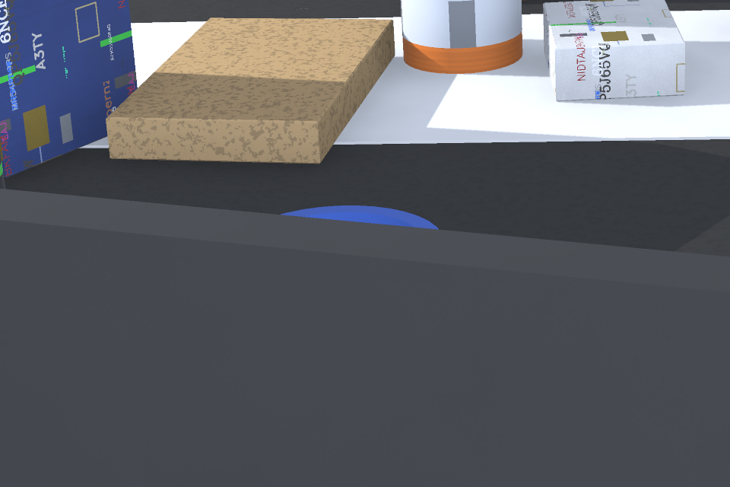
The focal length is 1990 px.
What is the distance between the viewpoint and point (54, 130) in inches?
40.14

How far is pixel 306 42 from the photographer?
1113 mm

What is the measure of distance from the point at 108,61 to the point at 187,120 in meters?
0.069

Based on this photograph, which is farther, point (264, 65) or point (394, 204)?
point (264, 65)

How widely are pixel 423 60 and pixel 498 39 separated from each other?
0.144 feet

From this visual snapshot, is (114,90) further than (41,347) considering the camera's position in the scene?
Yes

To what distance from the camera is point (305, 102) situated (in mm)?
1014

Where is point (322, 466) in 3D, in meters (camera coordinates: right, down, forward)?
(-0.011, 0.056, 0.495)

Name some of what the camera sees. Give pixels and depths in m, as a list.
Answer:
- box (613, 49): 1.052 m

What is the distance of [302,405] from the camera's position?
0.490 metres

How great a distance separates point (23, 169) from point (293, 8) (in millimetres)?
314

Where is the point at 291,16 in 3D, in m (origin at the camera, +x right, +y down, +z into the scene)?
(-0.046, -0.143, 1.255)

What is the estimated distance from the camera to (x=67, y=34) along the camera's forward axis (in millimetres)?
1014

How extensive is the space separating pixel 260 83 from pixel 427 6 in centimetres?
12.0

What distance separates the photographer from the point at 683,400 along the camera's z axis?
1.478 feet

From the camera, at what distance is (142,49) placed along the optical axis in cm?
119.9

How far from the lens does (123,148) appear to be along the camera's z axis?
3.327 feet

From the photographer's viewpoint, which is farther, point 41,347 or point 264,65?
point 264,65
